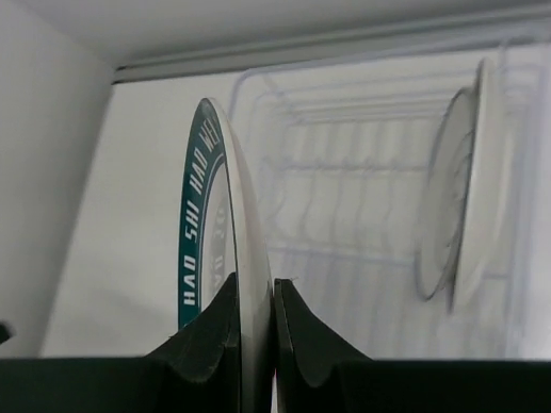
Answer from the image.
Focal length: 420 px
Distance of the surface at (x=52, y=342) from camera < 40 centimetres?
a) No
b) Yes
a
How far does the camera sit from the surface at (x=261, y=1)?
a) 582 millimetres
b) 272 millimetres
a
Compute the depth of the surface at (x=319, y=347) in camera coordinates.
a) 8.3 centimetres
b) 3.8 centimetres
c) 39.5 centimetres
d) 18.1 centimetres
a
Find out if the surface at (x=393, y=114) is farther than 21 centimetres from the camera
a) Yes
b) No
a
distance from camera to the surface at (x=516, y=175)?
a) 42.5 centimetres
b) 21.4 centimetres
a
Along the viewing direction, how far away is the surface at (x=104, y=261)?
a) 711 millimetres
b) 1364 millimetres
a
